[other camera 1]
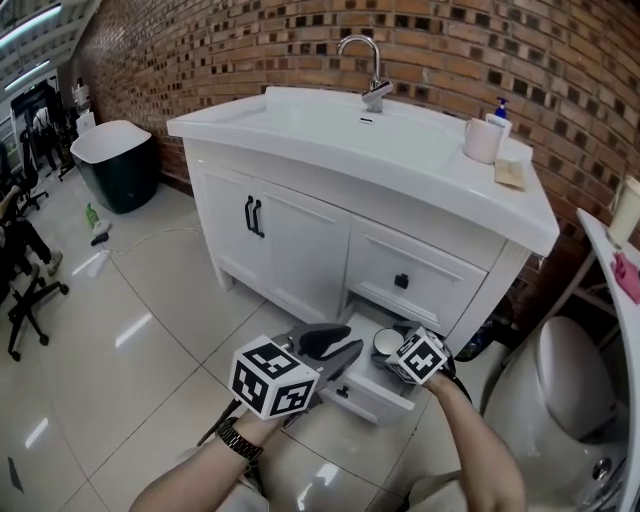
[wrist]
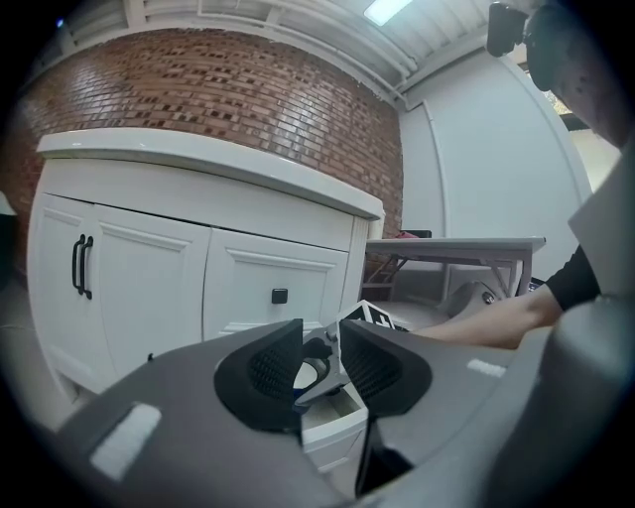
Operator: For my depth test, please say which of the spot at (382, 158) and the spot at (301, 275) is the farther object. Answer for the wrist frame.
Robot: spot at (382, 158)
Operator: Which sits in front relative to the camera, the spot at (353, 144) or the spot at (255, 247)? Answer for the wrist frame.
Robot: spot at (255, 247)
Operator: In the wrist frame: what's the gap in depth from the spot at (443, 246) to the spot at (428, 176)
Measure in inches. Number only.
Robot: 26.8
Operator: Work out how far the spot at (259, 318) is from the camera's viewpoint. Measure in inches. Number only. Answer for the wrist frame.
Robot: 10.8
